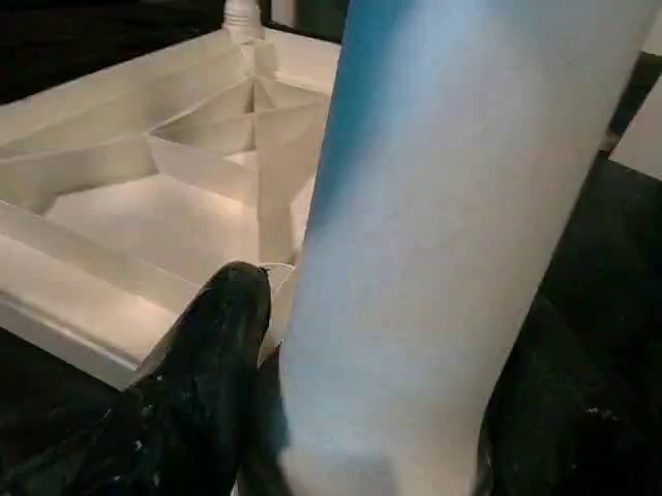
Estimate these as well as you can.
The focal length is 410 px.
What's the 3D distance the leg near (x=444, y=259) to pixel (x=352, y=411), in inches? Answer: About 1.2 inches, straight-line.
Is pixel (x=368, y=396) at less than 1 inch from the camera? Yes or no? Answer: no
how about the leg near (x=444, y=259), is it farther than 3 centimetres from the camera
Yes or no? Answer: yes
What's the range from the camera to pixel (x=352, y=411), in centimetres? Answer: Roughly 6.7 centimetres.
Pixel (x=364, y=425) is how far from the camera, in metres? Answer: It's 0.067 metres away.
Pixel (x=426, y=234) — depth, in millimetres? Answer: 56 millimetres.
